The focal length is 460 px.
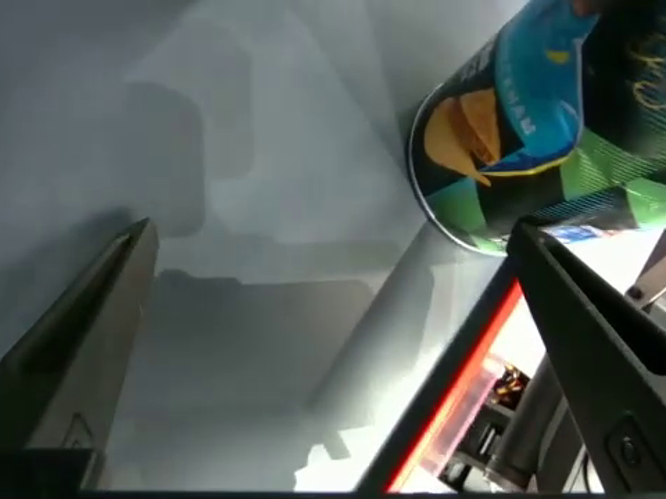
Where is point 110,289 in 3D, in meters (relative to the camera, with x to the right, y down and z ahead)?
(-0.049, 0.009, 0.097)

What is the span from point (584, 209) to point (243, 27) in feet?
0.400

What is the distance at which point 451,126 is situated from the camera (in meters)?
0.135

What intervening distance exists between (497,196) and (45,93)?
141 millimetres

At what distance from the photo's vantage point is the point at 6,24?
0.141m

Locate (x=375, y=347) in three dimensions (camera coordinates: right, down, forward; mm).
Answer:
(14, 32, 149)

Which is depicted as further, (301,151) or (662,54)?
(301,151)

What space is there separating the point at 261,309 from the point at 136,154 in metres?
0.064

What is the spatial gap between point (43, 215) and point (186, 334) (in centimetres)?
5.7

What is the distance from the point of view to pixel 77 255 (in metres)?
0.135

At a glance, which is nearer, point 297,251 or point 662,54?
point 662,54

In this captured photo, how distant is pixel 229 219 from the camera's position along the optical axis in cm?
14.7

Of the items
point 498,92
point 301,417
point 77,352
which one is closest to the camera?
point 77,352

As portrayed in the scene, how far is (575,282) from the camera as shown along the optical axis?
0.104 meters

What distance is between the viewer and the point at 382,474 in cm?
14.2

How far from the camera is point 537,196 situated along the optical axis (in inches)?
4.57

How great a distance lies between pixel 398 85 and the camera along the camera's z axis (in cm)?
16.6
